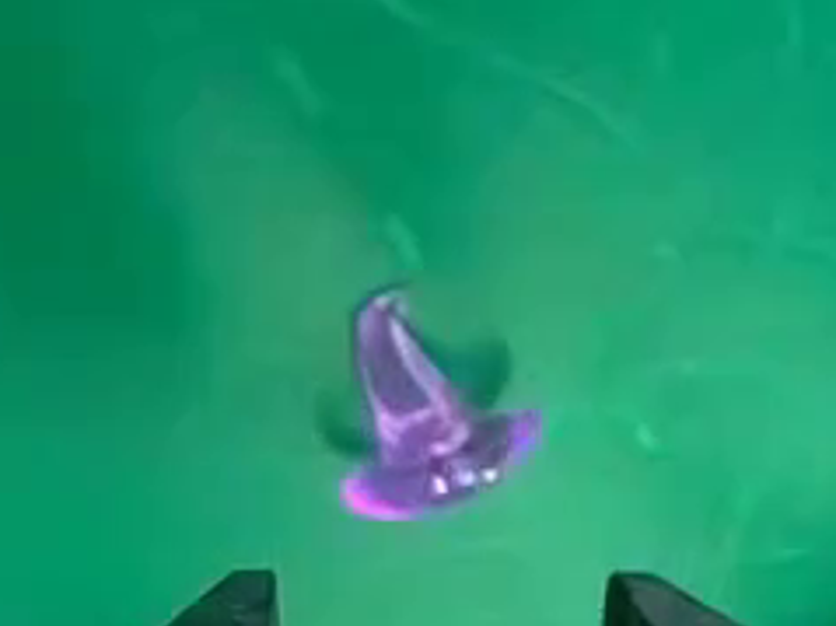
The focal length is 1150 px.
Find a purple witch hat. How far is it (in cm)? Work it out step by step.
Pixel: (449, 449)
Edges: (343, 497), (446, 378)
Size in pixels = √((446 - 343)² + (497 - 378)²) = 157 px
Real size ≈ 2.0 cm
Distance = focal length × real size / size in pixels = 1150 × 2.0 / 157 = 14.6 cm
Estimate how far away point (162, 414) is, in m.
0.129
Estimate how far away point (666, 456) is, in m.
0.150
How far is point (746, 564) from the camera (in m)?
0.167
